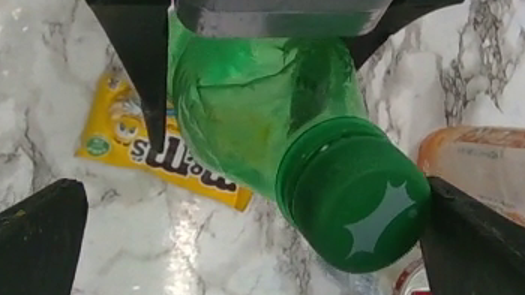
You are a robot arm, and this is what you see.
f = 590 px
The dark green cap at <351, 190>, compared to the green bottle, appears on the right side in the image.
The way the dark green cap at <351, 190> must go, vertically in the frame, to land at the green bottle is up.
